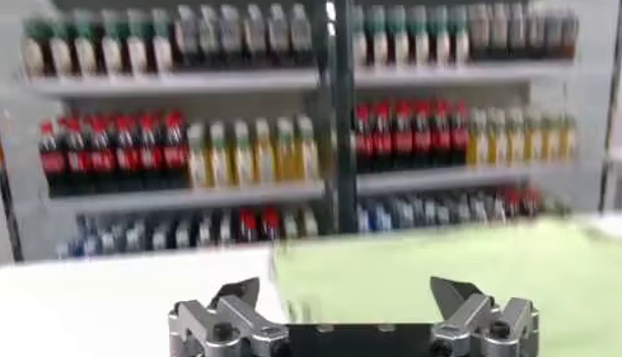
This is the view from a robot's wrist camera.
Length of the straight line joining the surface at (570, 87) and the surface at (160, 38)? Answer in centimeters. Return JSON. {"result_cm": 140.7}
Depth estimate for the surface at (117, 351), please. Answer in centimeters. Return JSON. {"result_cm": 36.0}
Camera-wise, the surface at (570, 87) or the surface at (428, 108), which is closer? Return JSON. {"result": "surface at (428, 108)"}
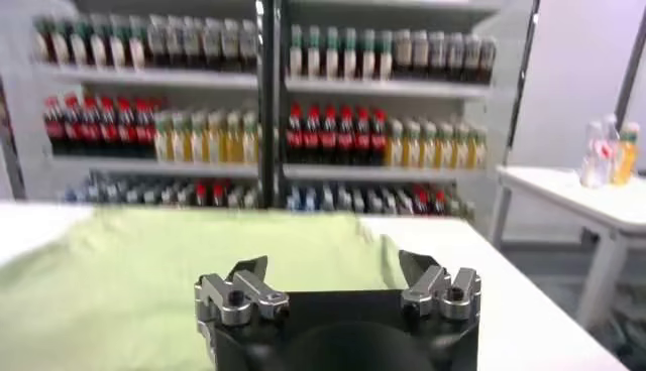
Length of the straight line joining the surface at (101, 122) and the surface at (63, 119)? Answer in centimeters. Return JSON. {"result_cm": 12.1}
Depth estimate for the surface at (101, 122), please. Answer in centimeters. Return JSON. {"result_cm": 118.2}
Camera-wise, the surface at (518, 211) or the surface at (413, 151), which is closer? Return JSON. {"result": "surface at (413, 151)"}
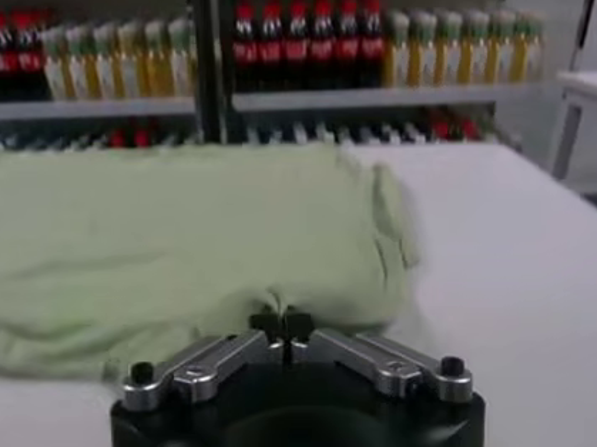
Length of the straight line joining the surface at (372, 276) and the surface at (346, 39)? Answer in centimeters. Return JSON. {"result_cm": 109.6}
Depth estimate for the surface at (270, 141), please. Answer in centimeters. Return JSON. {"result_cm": 148.1}
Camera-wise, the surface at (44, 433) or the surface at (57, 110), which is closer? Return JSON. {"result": "surface at (44, 433)"}
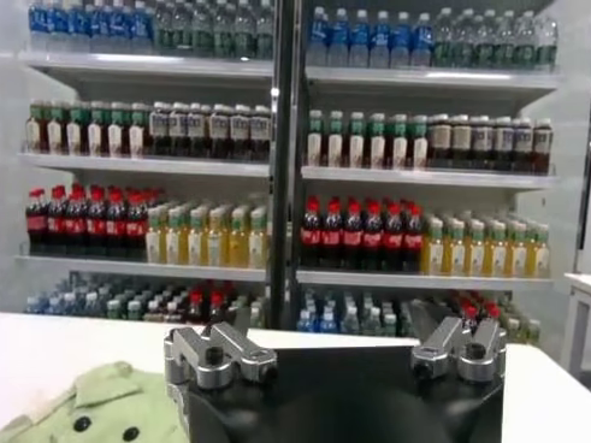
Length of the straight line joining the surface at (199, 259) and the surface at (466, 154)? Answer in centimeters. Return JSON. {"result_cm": 100.8}
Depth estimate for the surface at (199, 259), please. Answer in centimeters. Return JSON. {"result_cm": 143.0}
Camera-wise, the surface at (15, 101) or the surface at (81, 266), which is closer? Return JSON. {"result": "surface at (81, 266)"}
